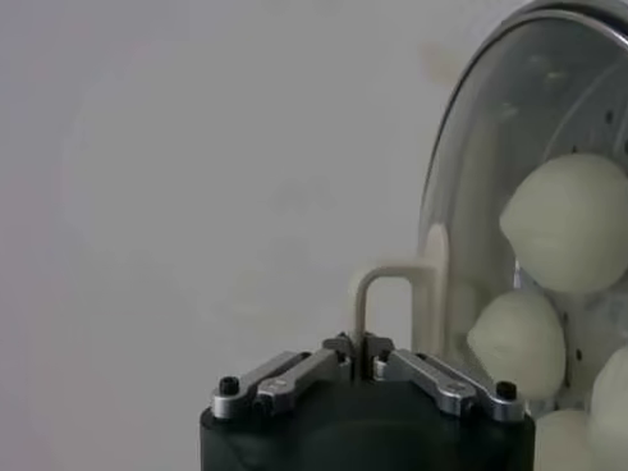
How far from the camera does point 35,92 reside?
0.493 metres

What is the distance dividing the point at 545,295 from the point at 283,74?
386mm

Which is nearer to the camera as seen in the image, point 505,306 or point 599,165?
point 599,165

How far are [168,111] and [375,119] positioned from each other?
248 millimetres

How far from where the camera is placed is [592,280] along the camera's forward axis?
21.0cm

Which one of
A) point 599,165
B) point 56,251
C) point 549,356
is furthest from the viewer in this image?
point 56,251

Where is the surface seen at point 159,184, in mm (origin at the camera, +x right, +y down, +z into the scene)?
(-179, -59, 501)

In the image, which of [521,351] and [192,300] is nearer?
[521,351]

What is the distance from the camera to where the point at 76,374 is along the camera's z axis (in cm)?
49.1

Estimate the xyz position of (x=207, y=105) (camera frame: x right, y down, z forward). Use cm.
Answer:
(-12.4, -15.2, 50.3)

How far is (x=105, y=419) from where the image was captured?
49.2 centimetres

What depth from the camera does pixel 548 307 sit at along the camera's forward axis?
0.912 feet

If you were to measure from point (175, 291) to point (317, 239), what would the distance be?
178 mm

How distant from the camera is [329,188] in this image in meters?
0.523

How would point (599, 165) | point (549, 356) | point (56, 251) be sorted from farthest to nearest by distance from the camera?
point (56, 251) → point (549, 356) → point (599, 165)

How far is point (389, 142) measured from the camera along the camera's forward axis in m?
0.527

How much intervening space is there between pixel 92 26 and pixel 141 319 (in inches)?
13.32

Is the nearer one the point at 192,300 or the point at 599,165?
the point at 599,165

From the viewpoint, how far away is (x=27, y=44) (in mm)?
489

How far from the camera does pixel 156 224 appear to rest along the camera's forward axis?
1.646 ft

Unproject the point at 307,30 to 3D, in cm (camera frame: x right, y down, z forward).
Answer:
(-0.7, -25.1, 51.6)

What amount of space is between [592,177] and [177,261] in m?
0.430

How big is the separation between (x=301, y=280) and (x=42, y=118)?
348mm
